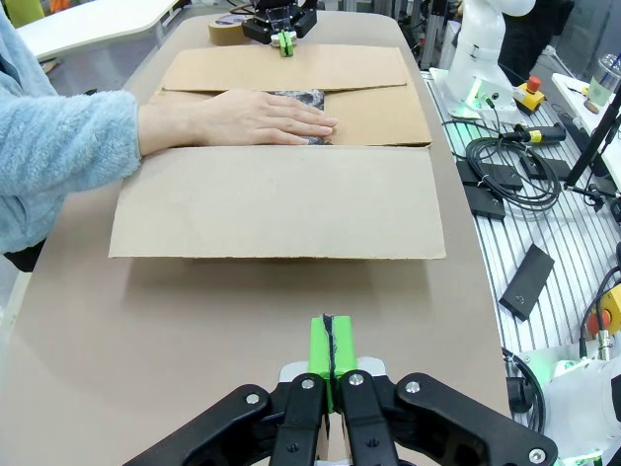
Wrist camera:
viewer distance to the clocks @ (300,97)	17.0 inches.
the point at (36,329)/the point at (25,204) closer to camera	The point at (36,329).
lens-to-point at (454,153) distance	29.0 inches.
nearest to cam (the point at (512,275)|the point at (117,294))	The point at (117,294).
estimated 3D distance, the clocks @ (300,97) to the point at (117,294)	13.0 inches.
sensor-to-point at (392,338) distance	13.9 inches.
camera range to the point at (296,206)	13.3 inches.
